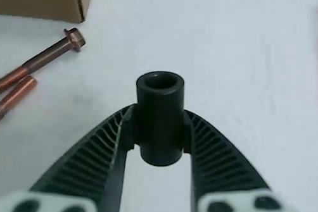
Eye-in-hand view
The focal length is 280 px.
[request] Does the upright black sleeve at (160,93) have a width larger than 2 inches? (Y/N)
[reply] N
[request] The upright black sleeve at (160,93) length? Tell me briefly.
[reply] close to 1.7 inches
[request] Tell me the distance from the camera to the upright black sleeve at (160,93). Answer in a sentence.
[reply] It's 4.6 inches away.
